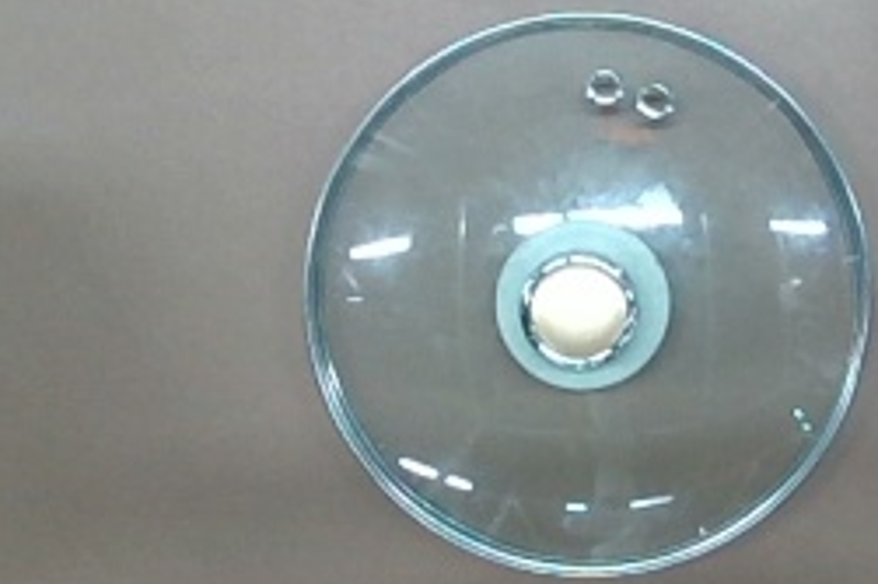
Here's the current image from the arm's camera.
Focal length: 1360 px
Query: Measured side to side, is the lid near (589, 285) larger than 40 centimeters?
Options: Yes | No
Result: No
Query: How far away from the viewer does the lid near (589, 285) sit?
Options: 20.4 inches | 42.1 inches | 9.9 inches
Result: 20.4 inches
